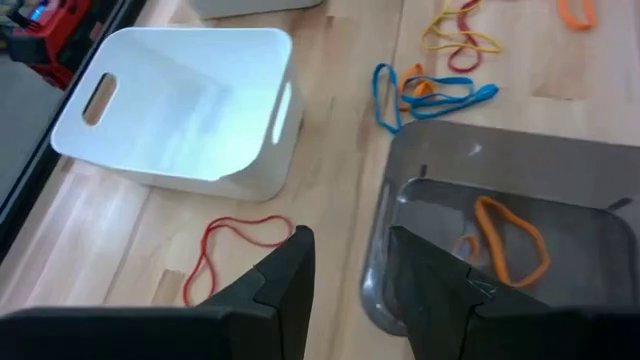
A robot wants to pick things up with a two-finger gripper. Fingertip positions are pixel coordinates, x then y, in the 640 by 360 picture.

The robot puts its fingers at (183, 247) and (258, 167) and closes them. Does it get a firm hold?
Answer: No

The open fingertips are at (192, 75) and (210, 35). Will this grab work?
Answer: Yes

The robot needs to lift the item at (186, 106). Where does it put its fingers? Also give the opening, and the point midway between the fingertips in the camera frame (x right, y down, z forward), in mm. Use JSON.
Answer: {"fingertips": [[142, 195], [204, 129]], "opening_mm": 84, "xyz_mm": [-141, -20, 307]}

